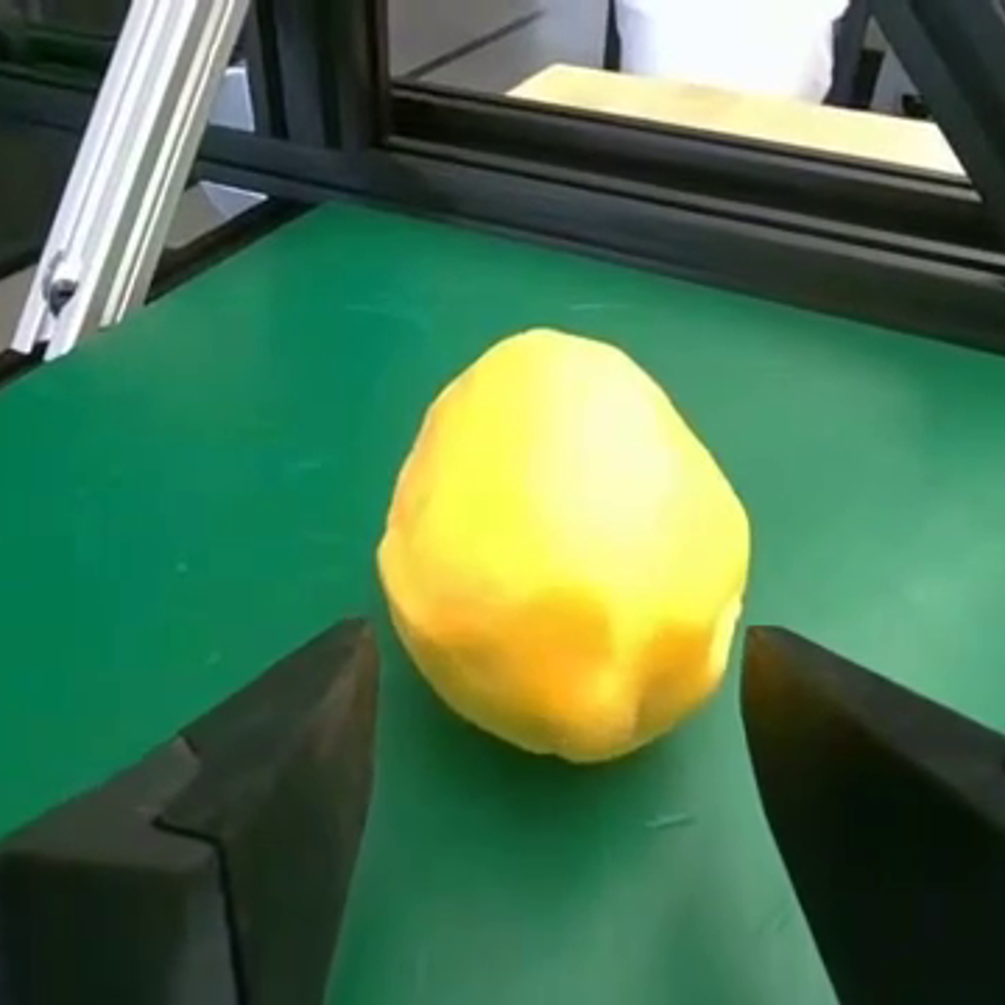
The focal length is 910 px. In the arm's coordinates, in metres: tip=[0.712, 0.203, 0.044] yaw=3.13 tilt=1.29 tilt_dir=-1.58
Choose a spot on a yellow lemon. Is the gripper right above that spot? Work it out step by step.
Yellow lemon: pixel (565, 548)
Where the gripper would land: (570, 660)
Error right in the image ≈ -0.001 m
Error up in the image ≈ 0.006 m
Image right, in the arm's axes = (cos(yaw), sin(yaw)) = (cos(3.13), sin(3.13)) = (-1.000, 0.012)
Image up, in the arm's axes = (-sin(yaw), cos(yaw)) = (-0.012, -1.000)
Move = error right × image right + error up × image up = -0.001 × (-1.000, 0.012) + 0.006 × (-0.012, -1.000) = (0.001, -0.006) m
Target = tip + move = (0.712, 0.203) + (0.001, -0.006) = (0.713, 0.197) m
Length of the move = √(0.001² + (-0.006)²) = 0.006 m
Lined up (within 0.02 m)? 0.006 < 0.02, so yes
